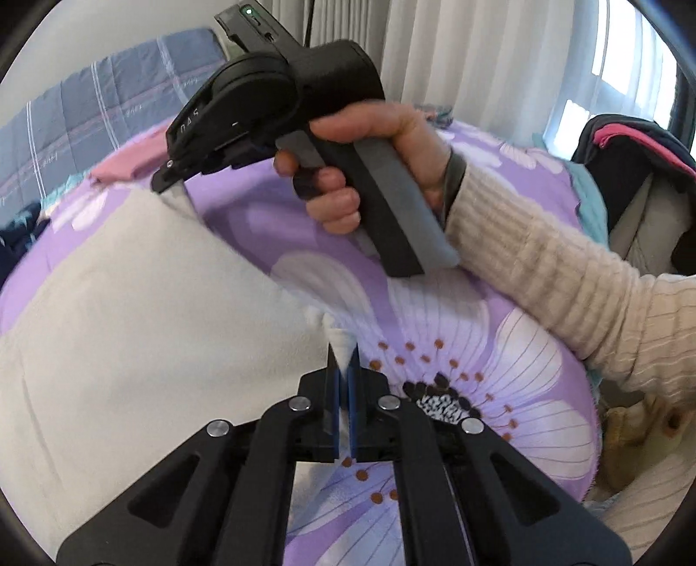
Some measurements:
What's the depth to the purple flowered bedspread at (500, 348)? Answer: Somewhere near 14.5 cm.
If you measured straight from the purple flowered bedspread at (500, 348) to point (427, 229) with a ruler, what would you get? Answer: Just about 8.8 cm.
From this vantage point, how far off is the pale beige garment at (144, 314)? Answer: That's 12.9 cm.
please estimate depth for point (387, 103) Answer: It's about 12.2 cm away.
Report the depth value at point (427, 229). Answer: Point (427, 229) sits about 14.4 cm away.
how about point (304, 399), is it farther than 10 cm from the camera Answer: nope
